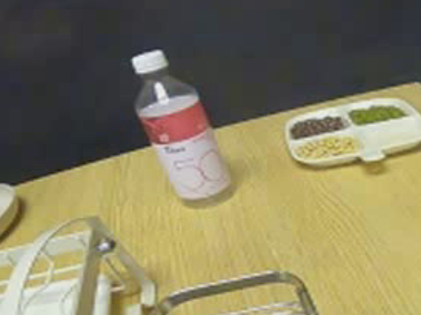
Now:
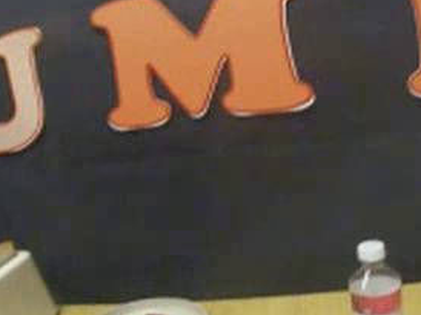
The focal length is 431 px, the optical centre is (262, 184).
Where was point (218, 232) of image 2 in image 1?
[23, 91]
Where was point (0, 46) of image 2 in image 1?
out of view
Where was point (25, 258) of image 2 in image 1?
out of view
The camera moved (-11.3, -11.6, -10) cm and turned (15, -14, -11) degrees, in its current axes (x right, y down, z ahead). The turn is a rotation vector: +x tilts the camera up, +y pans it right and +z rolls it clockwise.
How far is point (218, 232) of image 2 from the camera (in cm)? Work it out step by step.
Same point in image 1: (23, 91)
Lens distortion: too large to triangulate
Depth by eye ≈ 74.5 cm
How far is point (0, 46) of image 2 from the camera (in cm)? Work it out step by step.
Same point in image 1: out of view, so can't triangulate
Depth by eye ≈ 68.3 cm
